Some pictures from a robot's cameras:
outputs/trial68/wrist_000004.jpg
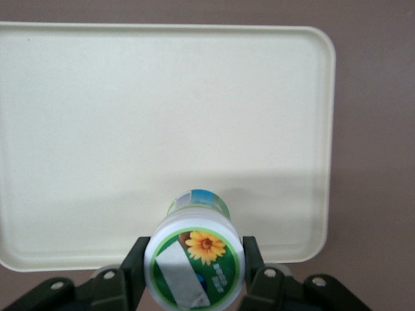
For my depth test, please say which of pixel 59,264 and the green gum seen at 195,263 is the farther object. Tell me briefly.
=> The more distant is pixel 59,264.
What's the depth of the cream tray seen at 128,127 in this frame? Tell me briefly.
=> 29.8 cm from the camera.
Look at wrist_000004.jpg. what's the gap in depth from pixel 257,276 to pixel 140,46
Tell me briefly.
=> Something like 18.4 cm.
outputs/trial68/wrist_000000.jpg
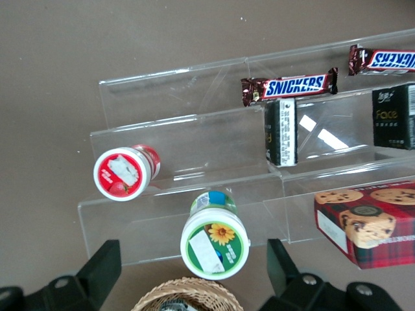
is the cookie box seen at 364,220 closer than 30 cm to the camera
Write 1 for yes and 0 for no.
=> 1
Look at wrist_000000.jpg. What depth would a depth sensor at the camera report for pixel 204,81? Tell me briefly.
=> It's roughly 41.0 cm from the lens.
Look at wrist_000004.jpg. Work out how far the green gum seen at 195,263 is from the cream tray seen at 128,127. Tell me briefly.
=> The distance is about 20.5 cm.
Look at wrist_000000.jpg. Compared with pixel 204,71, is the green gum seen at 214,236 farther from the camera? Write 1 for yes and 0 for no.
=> 0
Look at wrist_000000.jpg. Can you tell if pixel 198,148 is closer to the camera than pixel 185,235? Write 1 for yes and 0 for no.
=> 0
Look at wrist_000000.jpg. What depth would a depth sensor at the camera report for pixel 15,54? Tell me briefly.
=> Estimated at 40.5 cm.
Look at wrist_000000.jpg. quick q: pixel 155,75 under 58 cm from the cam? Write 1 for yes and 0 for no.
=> 1
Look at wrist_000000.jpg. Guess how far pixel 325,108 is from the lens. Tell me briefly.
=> I'd say 38.8 cm.
